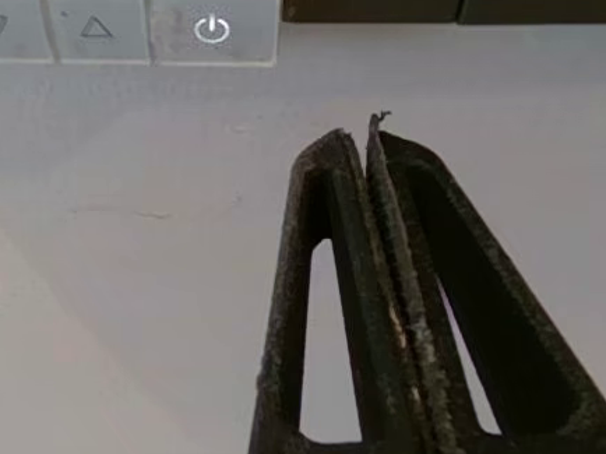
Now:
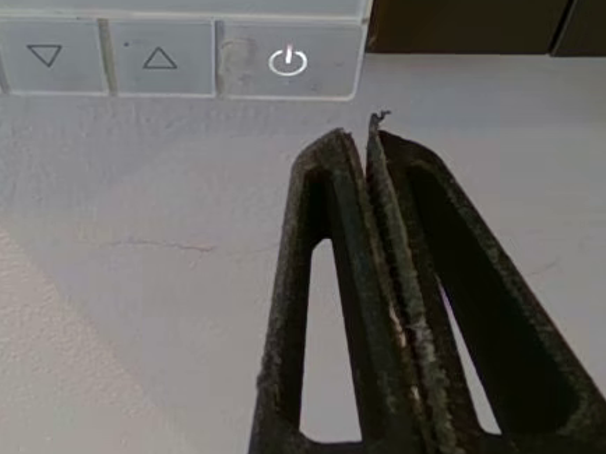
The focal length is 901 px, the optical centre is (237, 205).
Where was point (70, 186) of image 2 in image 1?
[30, 154]
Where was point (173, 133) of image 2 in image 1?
[123, 103]
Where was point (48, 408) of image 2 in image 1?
[21, 373]
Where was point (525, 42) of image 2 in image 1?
[432, 11]
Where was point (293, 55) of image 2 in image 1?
[216, 23]
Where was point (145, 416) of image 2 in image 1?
[114, 381]
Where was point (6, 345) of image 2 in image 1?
out of view
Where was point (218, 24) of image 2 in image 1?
out of view
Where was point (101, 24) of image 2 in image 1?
out of view
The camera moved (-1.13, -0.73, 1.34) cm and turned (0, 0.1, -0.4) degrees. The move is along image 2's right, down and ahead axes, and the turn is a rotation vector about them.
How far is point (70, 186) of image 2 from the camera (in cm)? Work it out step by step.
In image 1: (30, 154)
Lens distortion: small
Corrected for the turn = (30, 154) rotated by (0, -0.1, 0.4) degrees = (29, 153)
Shift in x = 29 - 70 = -41 px
Pixels from centre = 29 - 237 = -208 px
Depth = (focal length * move right - pixels from centre * move ahead) / shift = (901 * (-1.13) - (-208) * 1.34) / (-41) = (-1018.13 - (-278.72)) / (-41) = -739.41 / (-41) = 18.0 cm
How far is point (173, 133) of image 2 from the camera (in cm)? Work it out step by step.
In image 1: (123, 103)
Lens distortion: small
Corrected for the turn = (123, 103) rotated by (0, -0.1, 0.4) degrees = (122, 102)
Shift in x = 122 - 173 = -51 px
Pixels from centre = 122 - 237 = -115 px
Depth = (focal length * move right - pixels from centre * move ahead) / shift = (901 * (-1.13) - (-115) * 1.34) / (-51) = (-1018.13 - (-154.1)) / (-51) = -864.03 / (-51) = 16.9 cm
